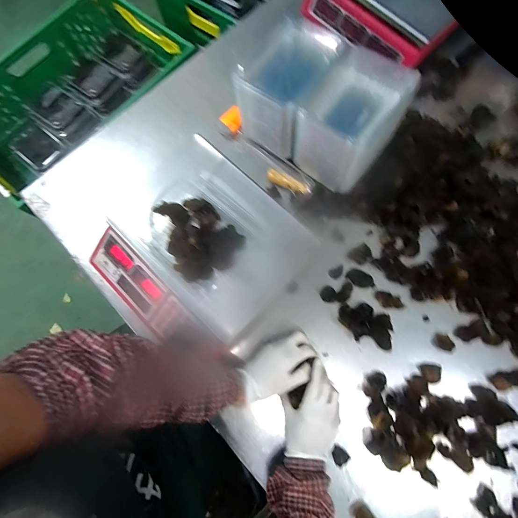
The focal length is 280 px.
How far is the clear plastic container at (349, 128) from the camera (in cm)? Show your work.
Endpoints: (391, 60), (307, 175)
Actual span ≈ 26.1 cm
Apparent span = √((391 − 307)² + (175 − 60)²) = 142 px
Depth = focal length × actual span / apparent span = 280 × 26.1 / 142 = 51.5 cm
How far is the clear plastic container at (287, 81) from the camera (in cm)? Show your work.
Endpoints: (306, 21), (250, 139)
Actual span ≈ 26.1 cm
Apparent span = √((306 − 250)² + (139 − 21)²) = 131 px
Depth = focal length × actual span / apparent span = 280 × 26.1 / 131 = 55.8 cm
